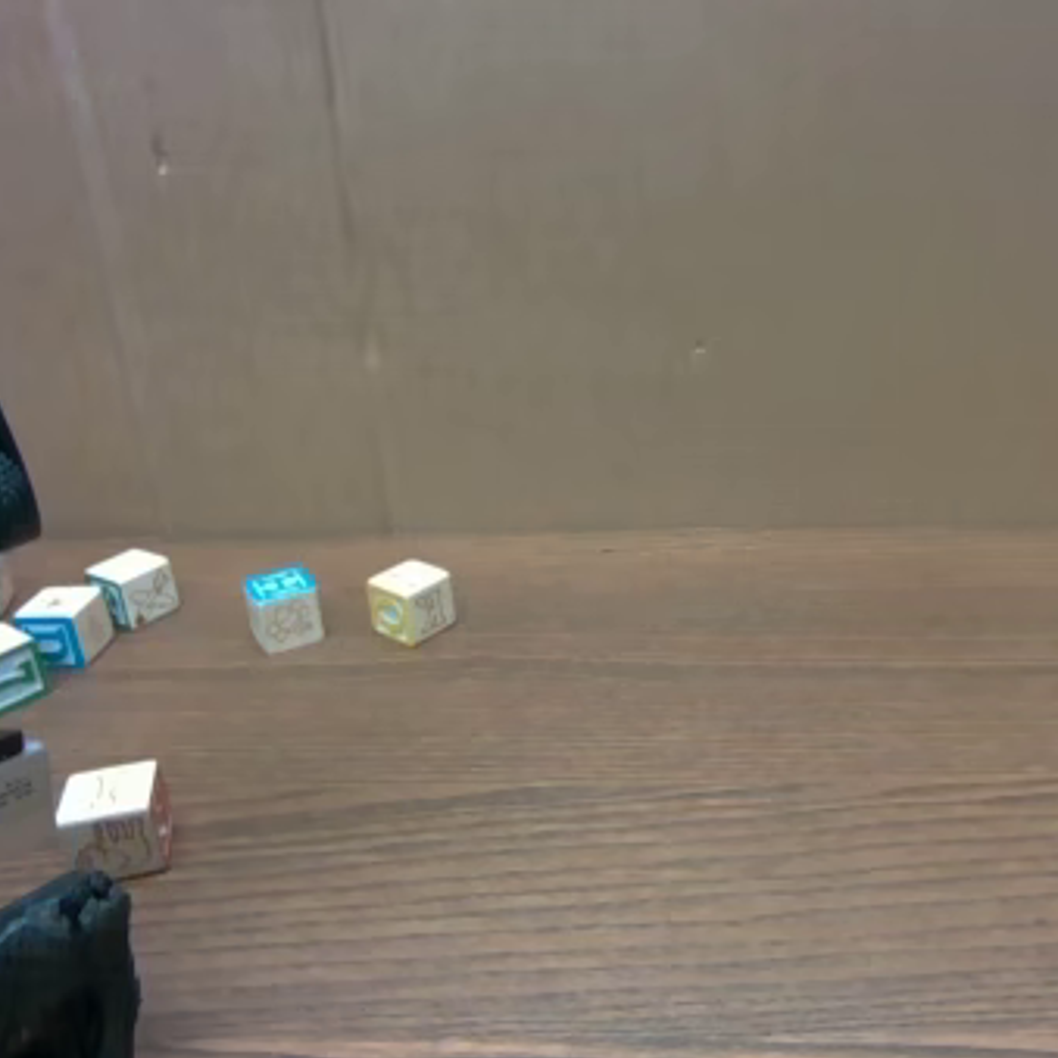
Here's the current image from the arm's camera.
How must the small cube at pixel (410, 597) translate in the camera frame (left/right, up/down, forward/back) to arrive where the white cube at pixel (113, 816) is?
(a) right: 2.6 inches, up: 2.7 inches, back: 6.0 inches
(b) left: 2.6 inches, down: 2.7 inches, back: 6.0 inches
(c) right: 2.6 inches, down: 2.7 inches, back: 6.0 inches
(d) left: 2.6 inches, up: 2.7 inches, back: 6.0 inches
b
Is the width of the small cube at pixel (410, 597) larger than 0.64 inches?
(a) Yes
(b) No
a
